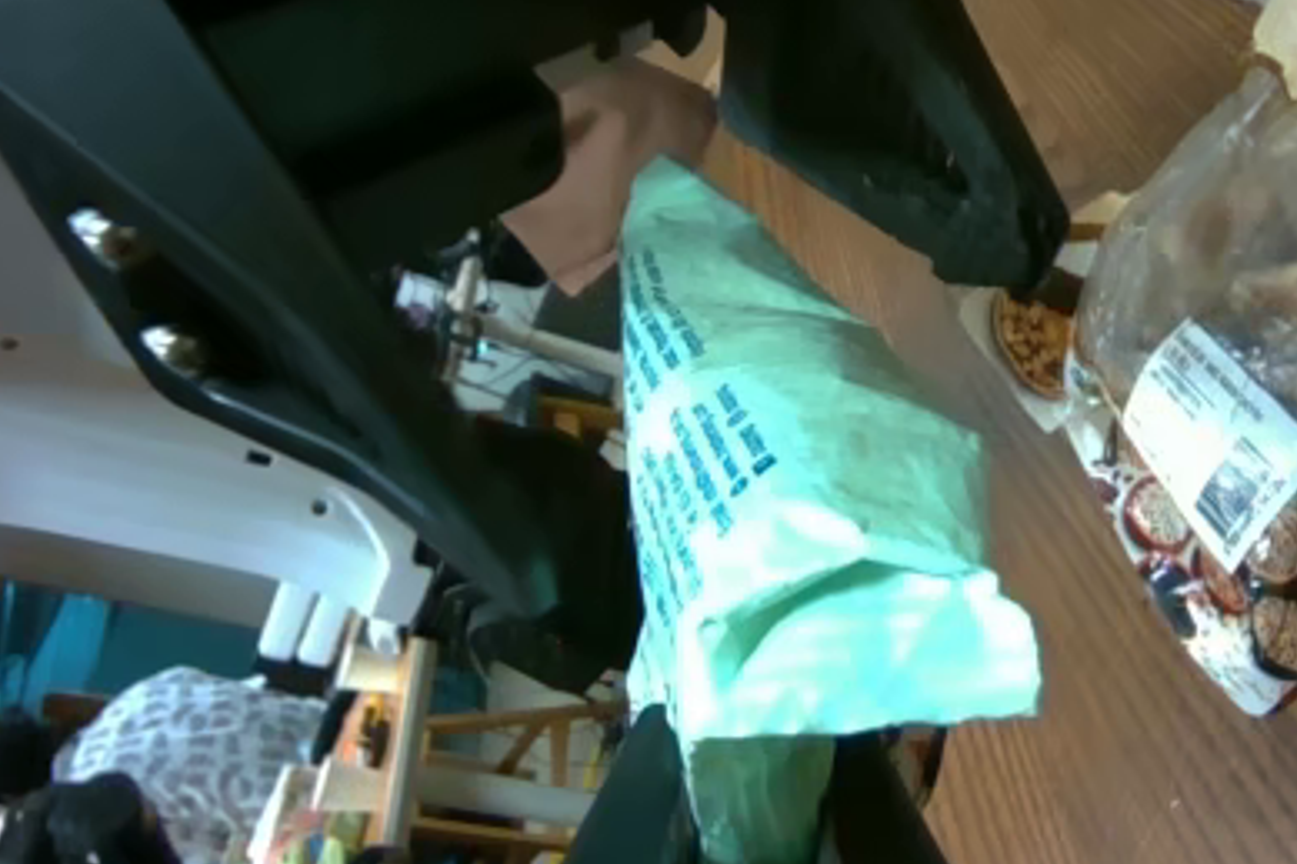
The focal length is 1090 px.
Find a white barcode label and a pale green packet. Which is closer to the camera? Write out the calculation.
White barcode label: pixel (1221, 442), depth ≈ 25.1 cm
Pale green packet: pixel (838, 625), depth ≈ 6.2 cm
Depths: 6.2 < 25.1
Answer: pale green packet
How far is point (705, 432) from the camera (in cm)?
7.3
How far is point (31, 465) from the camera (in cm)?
34.9
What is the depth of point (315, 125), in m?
0.146
